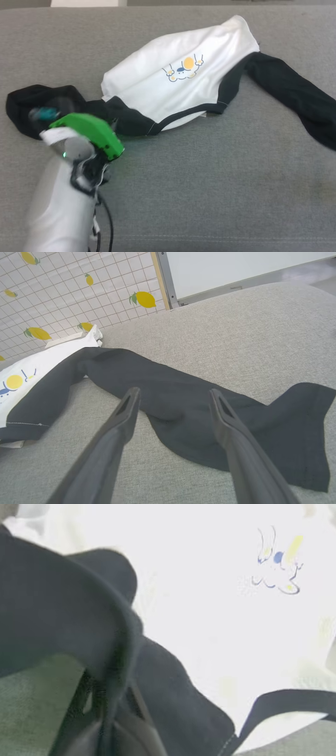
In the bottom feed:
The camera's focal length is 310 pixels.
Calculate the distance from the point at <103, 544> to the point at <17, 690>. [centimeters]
Just about 9.1 centimeters.

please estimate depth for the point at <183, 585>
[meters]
The camera is 0.202 meters from the point at <183, 585>.

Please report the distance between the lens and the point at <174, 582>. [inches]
The depth is 7.7 inches.

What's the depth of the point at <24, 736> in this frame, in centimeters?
That's 11.5 centimeters.

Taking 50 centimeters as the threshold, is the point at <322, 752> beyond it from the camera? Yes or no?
no

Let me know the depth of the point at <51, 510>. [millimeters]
Maybe 148 millimeters.

